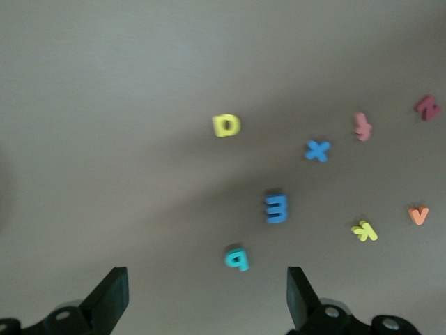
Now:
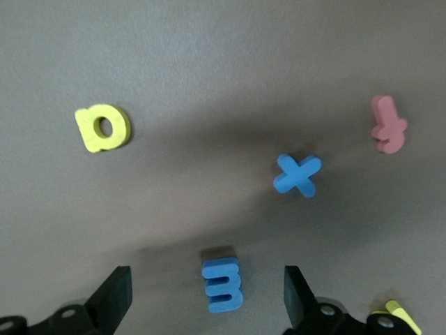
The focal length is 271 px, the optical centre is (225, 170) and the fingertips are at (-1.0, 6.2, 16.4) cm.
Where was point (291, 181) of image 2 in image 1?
[314, 153]
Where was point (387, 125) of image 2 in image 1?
[361, 127]
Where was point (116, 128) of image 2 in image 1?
[232, 126]
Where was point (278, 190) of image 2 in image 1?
[307, 157]
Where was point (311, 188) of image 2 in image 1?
[324, 157]
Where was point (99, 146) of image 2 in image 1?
[222, 134]
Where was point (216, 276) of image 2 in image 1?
[273, 202]
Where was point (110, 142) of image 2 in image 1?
[230, 132]
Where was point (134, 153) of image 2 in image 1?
[240, 137]
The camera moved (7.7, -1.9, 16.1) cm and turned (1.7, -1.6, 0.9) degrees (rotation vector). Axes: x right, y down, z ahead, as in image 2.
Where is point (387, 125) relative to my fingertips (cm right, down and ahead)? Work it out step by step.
Same point in image 1: (361, 127)
Lens distortion: small, but the point shifts too little to triangulate reliably
Depth: about 15.4 cm
Right of the camera = (x - centre x) * depth / focal length = (387 - 225) * 15.4 / 271 = 9.2 cm
Down from the camera = (y - centre y) * depth / focal length = (125 - 170) * 15.4 / 271 = -2.6 cm
Offset = (right, down, depth) - fingertips = (9.2, -2.6, 15.4) - (-1.0, 6.2, 16.4) = (10.2, -8.8, -1.0) cm
Would the fingertips close on that exact spot? no
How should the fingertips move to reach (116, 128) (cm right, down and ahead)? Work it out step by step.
Same point in image 1: (232, 126)
Lens distortion: small
Without the rotation = (232, 126) rotated by (-1.7, 1.6, -0.9) degrees = (239, 134)
Shift in x = 239 - 116 = 123 px
Pixels from centre = 239 - 225 = 14 px
Depth = (focal length * move right - pixels from centre * move ahead) / shift = (271 * 7.7 - 14 * 16.1) / 123 = (2086.7 - 225.4) / 123 = 1861.3 / 123 = 15.1 cm
Right of the camera = (x - centre x) * depth / focal length = (116 - 225) * 15.1 / 271 = -6.1 cm
Down from the camera = (y - centre y) * depth / focal length = (128 - 170) * 15.1 / 271 = -2.3 cm
Offset = (right, down, depth) - fingertips = (-6.1, -2.3, 15.1) - (-1.0, 6.2, 16.4) = (-5.1, -8.5, -1.3) cm
Would the fingertips close on that exact spot? no
